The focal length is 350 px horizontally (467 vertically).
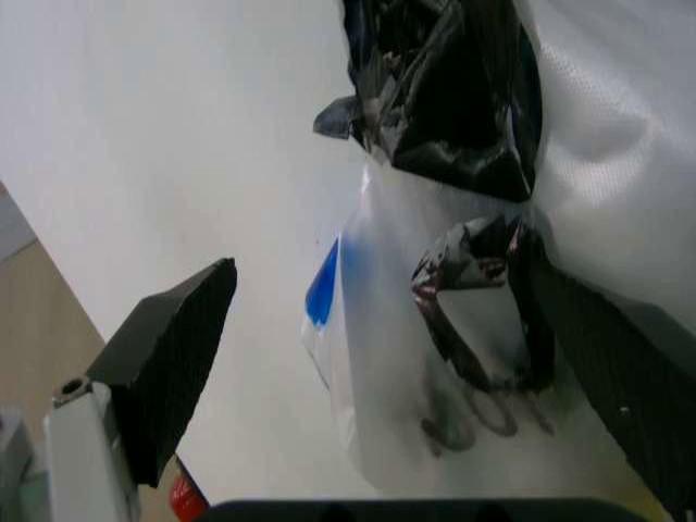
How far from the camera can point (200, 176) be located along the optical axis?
0.976ft

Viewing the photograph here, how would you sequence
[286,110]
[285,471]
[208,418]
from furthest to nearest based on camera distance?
[208,418], [285,471], [286,110]

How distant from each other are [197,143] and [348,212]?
0.15 m

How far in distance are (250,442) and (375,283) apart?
34.3cm

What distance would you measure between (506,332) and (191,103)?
0.25 meters

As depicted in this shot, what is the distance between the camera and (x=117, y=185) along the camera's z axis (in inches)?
15.68

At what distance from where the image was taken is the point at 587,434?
0.492ft

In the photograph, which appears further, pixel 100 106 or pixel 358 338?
pixel 100 106

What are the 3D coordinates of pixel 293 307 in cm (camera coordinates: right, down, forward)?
(-4.3, 2.8, 28.9)

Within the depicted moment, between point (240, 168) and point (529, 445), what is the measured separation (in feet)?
0.74

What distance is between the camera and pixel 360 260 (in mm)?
186

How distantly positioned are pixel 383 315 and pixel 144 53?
252 mm

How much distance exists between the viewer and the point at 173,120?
0.953 feet

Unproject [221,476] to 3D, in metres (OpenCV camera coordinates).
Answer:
(-0.207, 0.269, 0.583)

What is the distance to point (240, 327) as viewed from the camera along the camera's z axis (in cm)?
35.3

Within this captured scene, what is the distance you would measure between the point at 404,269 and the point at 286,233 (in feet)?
0.37

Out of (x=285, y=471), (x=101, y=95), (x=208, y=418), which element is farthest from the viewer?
(x=208, y=418)

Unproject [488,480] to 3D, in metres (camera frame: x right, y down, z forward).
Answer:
(0.075, 0.085, 0.183)

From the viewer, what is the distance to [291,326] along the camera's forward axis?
0.30 metres

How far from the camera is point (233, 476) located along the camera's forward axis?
0.55m

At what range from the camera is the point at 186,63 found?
0.842ft

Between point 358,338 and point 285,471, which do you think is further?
point 285,471

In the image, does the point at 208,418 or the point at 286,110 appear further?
the point at 208,418
